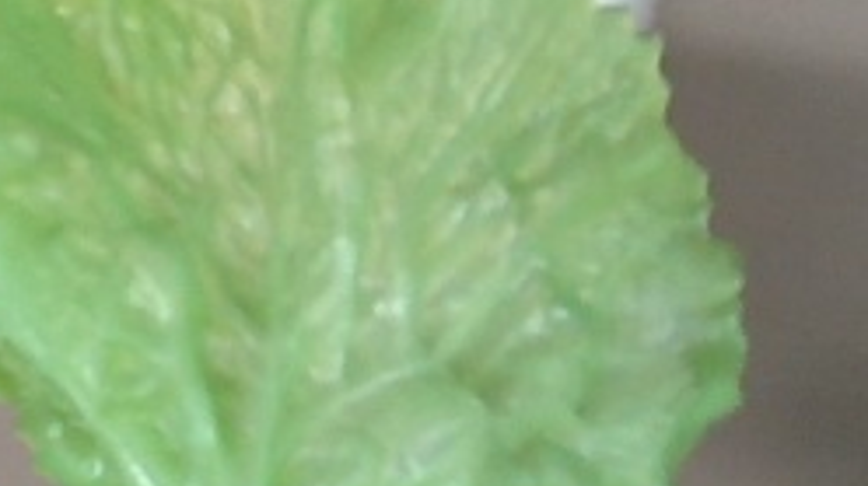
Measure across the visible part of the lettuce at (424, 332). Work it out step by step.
Actual span: about 7.4 cm
Endpoints: (34, 454), (719, 241)
Span in pixels = sqrt((719 - 34)^2 + (454 - 241)^2) = 717 px
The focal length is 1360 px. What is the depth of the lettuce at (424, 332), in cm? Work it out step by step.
Depth = focal length * actual span / span in pixels = 1360 * 7.4 / 717 = 14.0 cm
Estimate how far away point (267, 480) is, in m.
0.13
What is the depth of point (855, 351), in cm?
39.1
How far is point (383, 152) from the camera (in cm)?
13.6
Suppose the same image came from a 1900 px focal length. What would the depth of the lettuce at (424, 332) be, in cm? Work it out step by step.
Depth = focal length * actual span / span in pixels = 1900 * 7.4 / 717 = 19.6 cm
